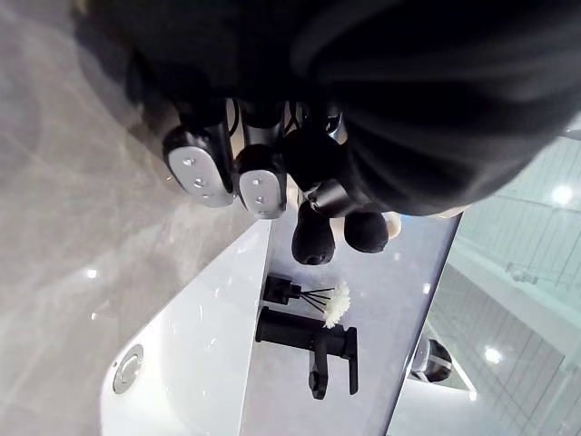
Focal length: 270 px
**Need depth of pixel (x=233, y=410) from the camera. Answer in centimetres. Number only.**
40.3

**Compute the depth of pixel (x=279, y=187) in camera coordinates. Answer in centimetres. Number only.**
9.7

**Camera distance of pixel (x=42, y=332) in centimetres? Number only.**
5.2

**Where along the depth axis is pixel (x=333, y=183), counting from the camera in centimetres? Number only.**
8.2

